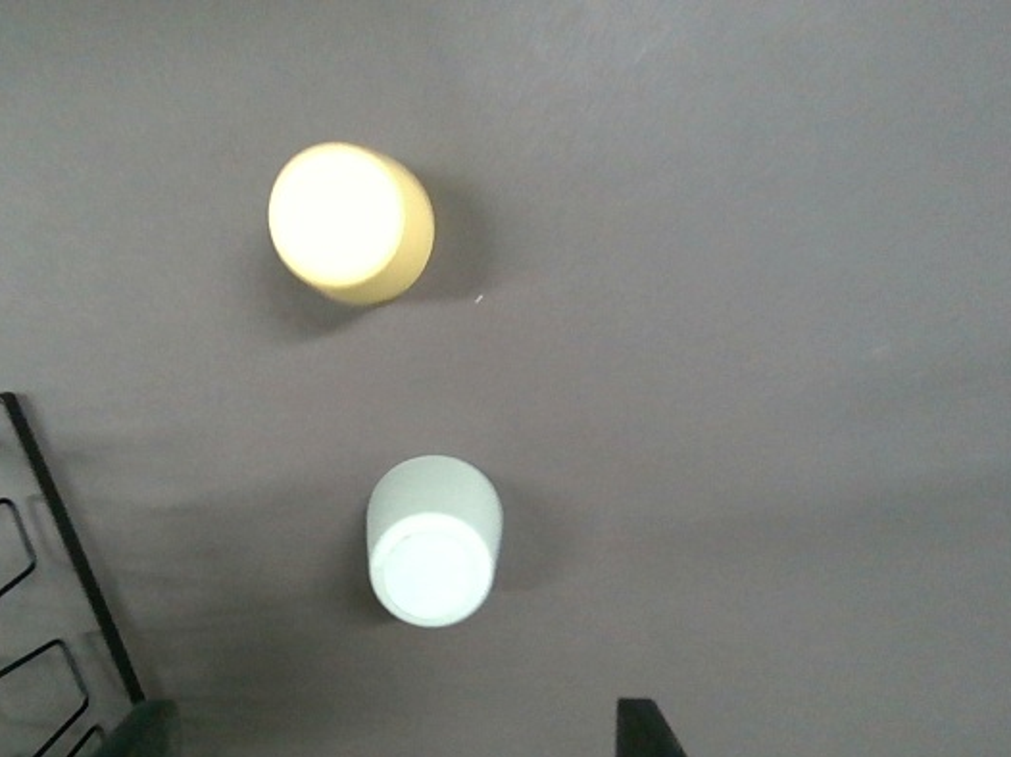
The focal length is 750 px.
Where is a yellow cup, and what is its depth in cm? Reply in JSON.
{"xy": [352, 219], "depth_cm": 30.7}
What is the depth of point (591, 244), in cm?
39.2
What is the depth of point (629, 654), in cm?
44.8
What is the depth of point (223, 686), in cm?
45.2
